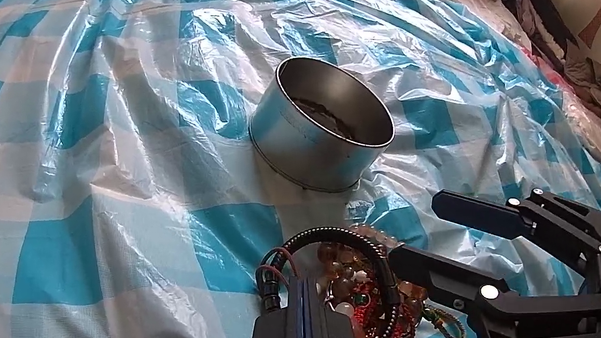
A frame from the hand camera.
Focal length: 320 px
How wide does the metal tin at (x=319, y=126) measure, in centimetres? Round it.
9 centimetres.
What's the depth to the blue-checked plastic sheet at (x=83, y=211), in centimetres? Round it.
14 centimetres.
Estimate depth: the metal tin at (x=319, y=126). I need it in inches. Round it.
7 inches.
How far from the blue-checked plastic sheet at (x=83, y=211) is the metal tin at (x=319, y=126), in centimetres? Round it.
14 centimetres.
